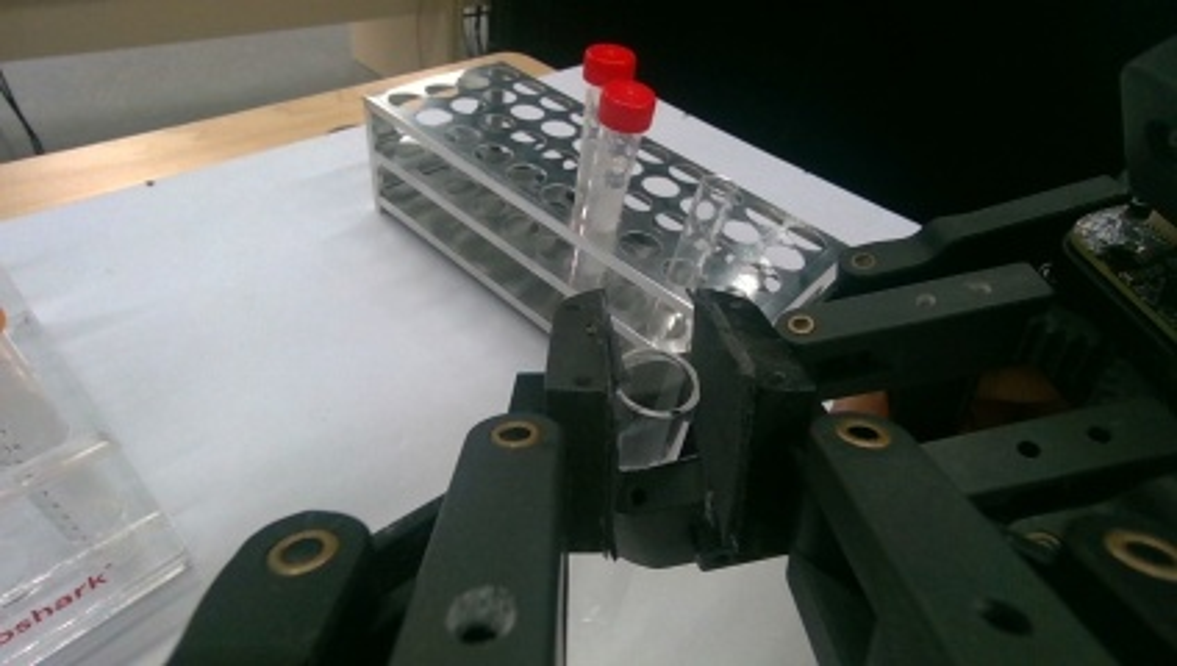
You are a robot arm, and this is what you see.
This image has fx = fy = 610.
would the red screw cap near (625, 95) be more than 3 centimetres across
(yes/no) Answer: No
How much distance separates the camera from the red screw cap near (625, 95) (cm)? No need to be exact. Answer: About 22 centimetres
